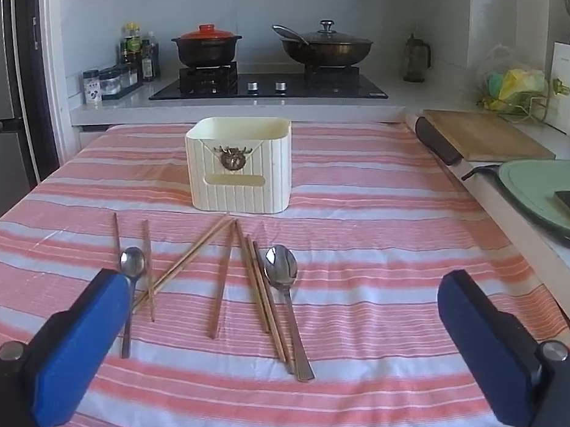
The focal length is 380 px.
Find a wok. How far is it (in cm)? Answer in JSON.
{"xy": [324, 47], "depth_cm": 115.1}
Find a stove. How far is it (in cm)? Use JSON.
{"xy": [219, 80], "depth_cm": 126.7}
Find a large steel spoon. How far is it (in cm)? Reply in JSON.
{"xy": [280, 262], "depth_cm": 45.4}
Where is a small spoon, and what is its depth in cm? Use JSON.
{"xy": [130, 262], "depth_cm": 44.5}
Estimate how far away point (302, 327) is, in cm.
37.1
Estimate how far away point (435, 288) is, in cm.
41.8
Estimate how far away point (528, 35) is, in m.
0.94
